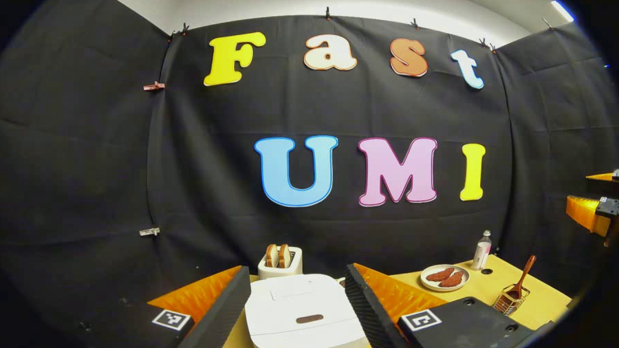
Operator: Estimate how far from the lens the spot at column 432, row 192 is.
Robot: 82.3 centimetres
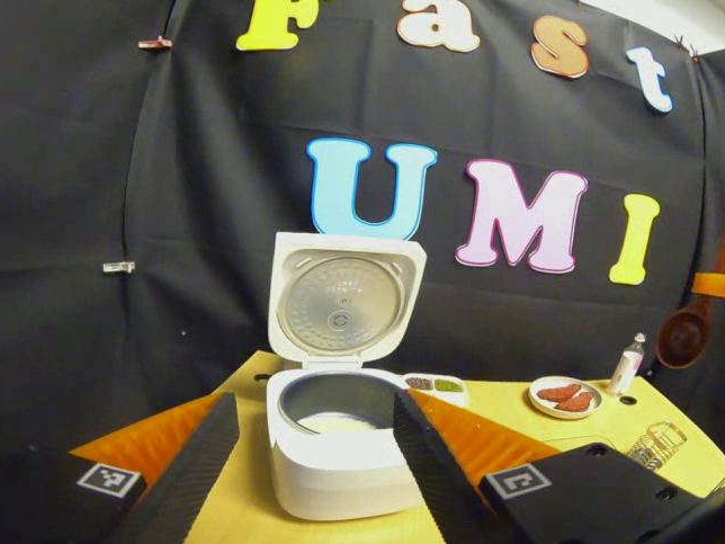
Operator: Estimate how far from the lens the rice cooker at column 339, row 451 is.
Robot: 36.3 centimetres
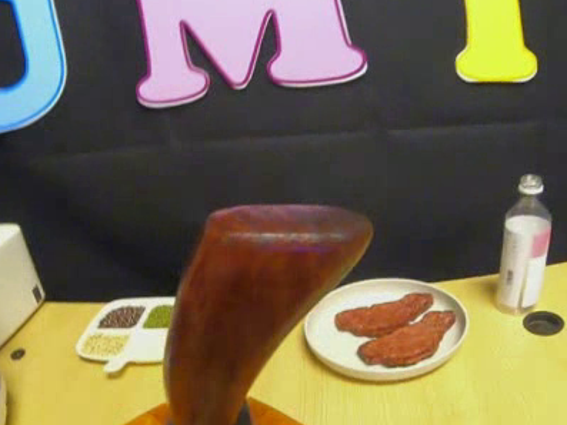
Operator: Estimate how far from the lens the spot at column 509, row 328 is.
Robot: 52.0 centimetres
